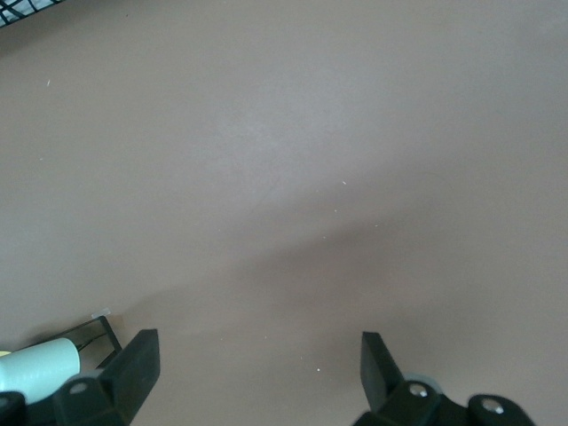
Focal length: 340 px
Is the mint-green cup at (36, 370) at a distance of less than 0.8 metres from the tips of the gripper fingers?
yes
